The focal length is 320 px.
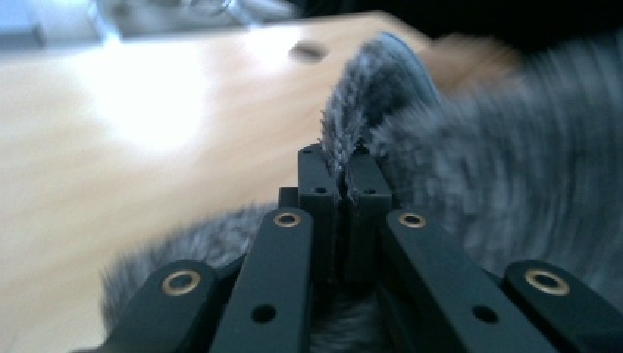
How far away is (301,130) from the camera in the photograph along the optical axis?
0.33 meters

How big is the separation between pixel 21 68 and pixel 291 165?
28.6cm

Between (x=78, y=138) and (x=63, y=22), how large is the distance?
5.541 ft

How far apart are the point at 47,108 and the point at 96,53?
0.10 meters

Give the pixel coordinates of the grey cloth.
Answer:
[351,138]

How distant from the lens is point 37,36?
137.0cm

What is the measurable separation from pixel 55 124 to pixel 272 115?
193 mm

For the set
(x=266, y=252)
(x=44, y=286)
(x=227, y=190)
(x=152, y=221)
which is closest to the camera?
(x=266, y=252)

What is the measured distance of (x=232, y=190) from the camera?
0.26 m

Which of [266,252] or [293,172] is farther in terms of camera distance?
[293,172]

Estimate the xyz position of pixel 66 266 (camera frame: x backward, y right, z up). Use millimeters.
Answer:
(-196, -152, -56)

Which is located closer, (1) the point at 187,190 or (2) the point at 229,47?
(1) the point at 187,190

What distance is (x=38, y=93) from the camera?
29.5cm

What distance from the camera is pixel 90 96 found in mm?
305

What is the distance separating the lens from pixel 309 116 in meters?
0.35

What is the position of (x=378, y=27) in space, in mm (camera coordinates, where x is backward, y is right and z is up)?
(-572, 120, 269)

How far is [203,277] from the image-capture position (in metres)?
0.06

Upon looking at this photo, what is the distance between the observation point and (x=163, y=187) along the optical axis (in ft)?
0.82
